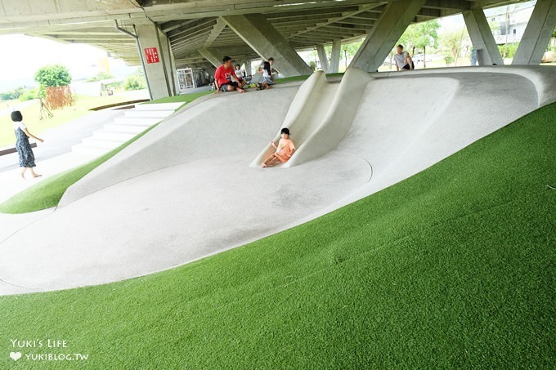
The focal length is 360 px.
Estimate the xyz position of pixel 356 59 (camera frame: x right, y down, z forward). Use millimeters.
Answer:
(3917, -6316, 18125)

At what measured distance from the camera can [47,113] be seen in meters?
25.3

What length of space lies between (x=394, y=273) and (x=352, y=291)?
0.31m

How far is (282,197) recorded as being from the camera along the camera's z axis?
6.51 metres

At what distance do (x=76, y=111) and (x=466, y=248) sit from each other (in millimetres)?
31419

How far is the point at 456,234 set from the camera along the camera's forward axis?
105 inches

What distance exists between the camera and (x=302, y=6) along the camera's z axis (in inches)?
625

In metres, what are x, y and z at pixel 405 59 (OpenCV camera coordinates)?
(4.81, -4.73, 13.57)

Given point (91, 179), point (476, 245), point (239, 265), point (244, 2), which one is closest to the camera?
point (476, 245)

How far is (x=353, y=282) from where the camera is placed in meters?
2.46

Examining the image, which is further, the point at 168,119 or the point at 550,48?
the point at 550,48

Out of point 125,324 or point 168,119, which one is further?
point 168,119

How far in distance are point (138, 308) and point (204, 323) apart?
893 millimetres

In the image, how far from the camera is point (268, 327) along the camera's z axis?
2266 millimetres

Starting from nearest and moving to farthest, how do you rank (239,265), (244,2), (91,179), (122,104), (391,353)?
(391,353) → (239,265) → (91,179) → (244,2) → (122,104)

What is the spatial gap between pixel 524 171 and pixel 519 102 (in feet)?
8.77

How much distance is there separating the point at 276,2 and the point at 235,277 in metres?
14.7

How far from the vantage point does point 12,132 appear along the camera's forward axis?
21.2 metres

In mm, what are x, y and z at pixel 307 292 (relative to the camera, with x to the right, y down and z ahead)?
(202, 752, 2518)

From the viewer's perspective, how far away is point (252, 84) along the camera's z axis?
13.3m

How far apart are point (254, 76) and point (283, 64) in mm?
2234

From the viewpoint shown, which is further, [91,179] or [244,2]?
[244,2]

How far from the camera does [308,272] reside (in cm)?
283
